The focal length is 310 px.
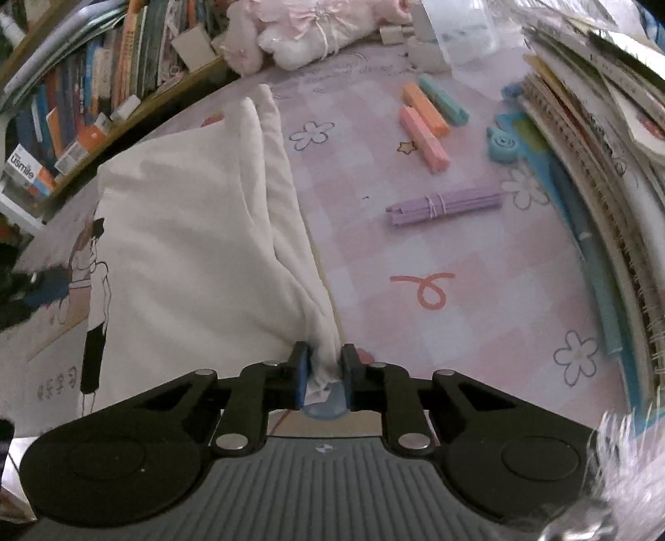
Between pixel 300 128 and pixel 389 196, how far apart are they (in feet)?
0.43

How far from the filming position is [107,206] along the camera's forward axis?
0.27 m

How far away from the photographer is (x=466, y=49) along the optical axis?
23.4cm

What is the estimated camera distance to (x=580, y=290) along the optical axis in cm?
13.6

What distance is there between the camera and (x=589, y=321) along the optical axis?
0.419ft

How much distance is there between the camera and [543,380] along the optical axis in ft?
0.42

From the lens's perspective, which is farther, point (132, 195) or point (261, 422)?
point (132, 195)

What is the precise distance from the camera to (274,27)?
29.7cm

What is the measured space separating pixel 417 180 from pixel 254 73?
0.34 m

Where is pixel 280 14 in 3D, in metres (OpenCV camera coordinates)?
(-0.053, -0.328, 0.282)

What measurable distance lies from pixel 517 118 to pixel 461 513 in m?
0.27

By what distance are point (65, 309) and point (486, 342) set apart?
456mm

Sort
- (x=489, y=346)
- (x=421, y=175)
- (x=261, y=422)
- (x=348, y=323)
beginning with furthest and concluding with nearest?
(x=421, y=175), (x=348, y=323), (x=489, y=346), (x=261, y=422)

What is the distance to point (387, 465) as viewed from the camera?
5.0 centimetres

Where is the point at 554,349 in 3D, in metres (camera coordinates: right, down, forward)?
(0.126, 0.039, 0.131)

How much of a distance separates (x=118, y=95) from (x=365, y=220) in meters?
0.56

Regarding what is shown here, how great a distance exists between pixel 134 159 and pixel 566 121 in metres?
0.40

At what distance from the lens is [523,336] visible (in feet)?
0.46

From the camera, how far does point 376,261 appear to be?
19.1 centimetres

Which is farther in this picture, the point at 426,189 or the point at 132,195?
the point at 132,195

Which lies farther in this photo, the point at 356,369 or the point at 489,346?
the point at 489,346

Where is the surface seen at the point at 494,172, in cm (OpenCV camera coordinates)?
(12.3, -7.5, 18.9)

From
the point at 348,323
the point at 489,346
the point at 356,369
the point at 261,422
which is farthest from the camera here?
the point at 348,323
